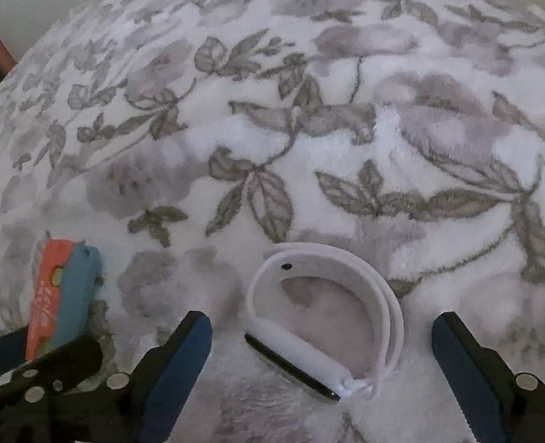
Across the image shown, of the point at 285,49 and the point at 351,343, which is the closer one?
the point at 351,343

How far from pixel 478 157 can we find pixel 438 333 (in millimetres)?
84

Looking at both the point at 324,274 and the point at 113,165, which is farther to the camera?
the point at 113,165

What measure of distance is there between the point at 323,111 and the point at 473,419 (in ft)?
0.460

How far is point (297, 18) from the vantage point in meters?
0.210

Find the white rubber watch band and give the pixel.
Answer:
(329,319)

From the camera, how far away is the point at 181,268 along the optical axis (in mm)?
146

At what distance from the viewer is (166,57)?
23.2cm

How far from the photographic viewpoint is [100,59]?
275 mm

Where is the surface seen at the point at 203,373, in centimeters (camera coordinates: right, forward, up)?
(-3.1, 12.3, -6.3)

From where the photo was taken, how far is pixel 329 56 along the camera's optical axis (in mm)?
181

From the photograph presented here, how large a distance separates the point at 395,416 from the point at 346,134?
0.409 ft

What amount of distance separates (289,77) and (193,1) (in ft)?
0.643

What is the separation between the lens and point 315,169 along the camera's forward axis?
0.484 ft

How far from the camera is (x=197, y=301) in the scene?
5.40 inches

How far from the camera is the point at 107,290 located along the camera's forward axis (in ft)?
0.500

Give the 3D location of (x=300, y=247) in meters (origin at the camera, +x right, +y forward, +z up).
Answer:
(0.012, 0.134, -0.011)

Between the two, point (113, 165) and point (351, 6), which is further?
point (351, 6)
